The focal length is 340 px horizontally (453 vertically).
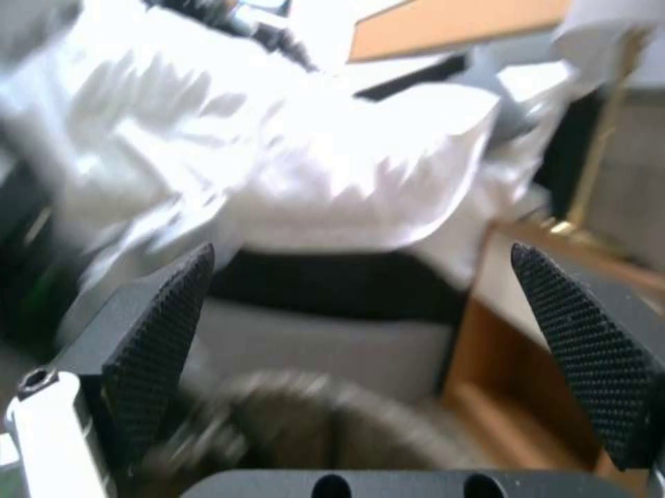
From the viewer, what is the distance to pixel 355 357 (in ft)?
2.519

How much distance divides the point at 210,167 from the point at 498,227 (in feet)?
2.288

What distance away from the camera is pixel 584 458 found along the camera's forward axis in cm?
86.2

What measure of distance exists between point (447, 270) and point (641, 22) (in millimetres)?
533

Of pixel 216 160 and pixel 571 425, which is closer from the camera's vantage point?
pixel 216 160

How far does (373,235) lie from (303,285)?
0.537 ft

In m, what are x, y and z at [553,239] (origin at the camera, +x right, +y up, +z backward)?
(0.478, 0.014, -0.732)

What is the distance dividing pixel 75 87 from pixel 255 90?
0.251 meters

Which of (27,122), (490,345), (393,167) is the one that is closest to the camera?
(27,122)

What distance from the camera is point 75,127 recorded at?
0.481 m

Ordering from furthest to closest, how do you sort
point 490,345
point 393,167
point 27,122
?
point 490,345
point 393,167
point 27,122

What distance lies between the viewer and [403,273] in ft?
2.659

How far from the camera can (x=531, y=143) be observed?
2.983 feet

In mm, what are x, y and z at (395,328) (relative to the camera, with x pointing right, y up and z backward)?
(149, -147, -826)

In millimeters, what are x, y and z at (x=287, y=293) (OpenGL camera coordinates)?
(-97, -70, -703)

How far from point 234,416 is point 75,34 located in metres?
0.506

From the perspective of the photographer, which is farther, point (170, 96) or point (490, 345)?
point (490, 345)

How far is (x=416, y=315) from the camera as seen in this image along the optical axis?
86.5 centimetres

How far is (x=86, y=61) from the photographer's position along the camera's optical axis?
0.479 metres

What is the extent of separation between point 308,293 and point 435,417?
1.595 ft

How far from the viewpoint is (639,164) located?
88.0 centimetres

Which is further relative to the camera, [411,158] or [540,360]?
[540,360]

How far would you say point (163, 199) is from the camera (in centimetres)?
54.9
